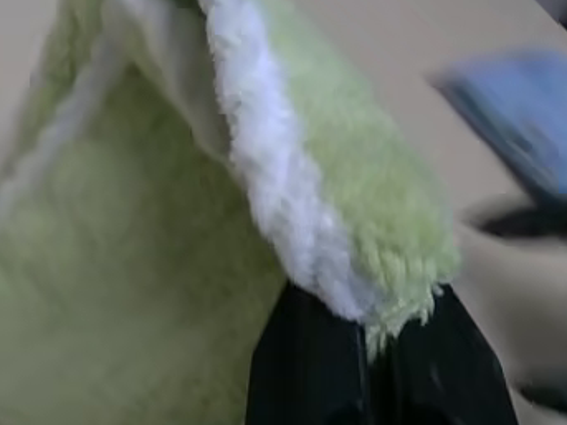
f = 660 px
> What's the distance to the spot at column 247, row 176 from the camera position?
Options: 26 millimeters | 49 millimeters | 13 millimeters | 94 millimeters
94 millimeters
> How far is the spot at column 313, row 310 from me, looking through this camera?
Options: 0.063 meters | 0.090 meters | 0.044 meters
0.090 meters
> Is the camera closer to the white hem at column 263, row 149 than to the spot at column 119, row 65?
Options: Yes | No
Yes
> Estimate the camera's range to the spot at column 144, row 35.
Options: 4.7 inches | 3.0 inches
4.7 inches
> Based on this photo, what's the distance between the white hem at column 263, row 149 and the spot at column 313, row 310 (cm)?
2.4 centimeters
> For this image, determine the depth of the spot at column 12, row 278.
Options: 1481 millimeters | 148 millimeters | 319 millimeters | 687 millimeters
148 millimeters
